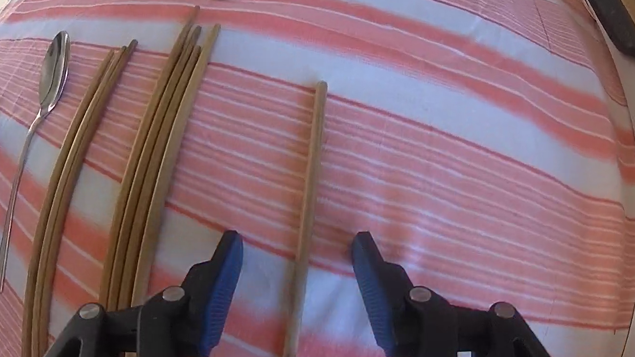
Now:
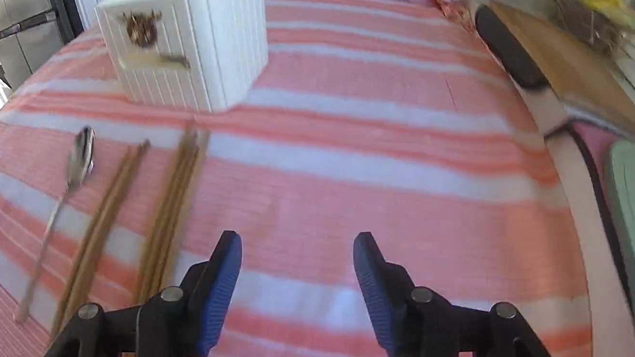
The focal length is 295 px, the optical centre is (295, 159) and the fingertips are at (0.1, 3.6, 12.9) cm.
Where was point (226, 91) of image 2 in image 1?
out of view
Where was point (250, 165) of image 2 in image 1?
[273, 79]
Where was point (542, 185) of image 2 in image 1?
[625, 182]
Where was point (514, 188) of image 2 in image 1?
[604, 179]
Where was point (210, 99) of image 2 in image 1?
out of view
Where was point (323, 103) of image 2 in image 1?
out of view
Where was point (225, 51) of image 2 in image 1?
out of view
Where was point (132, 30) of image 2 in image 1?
out of view
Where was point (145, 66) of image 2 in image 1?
out of view
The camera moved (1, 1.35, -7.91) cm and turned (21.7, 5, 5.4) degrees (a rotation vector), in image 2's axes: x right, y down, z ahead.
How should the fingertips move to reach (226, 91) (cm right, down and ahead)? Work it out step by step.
In image 1: out of view, so can't triangulate
Estimated depth: about 27.0 cm
Right of the camera: about -6.6 cm
Down from the camera: about -6.4 cm
Offset = (right, down, depth) - fingertips = (-6.6, -6.4, 27.0) - (0.1, 3.6, 12.9) = (-6.7, -10.0, 14.1) cm
Between the fingers? no
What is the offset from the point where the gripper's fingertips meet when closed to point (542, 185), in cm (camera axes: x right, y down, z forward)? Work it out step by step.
In image 1: (625, 182)
Lens distortion: too large to triangulate
Estimated depth: about 19.9 cm
Right of the camera: about 22.6 cm
Down from the camera: about 2.4 cm
Offset = (right, down, depth) - fingertips = (22.6, 2.4, 19.9) - (0.1, 3.6, 12.9) = (22.5, -1.2, 7.0) cm
Between the fingers? no
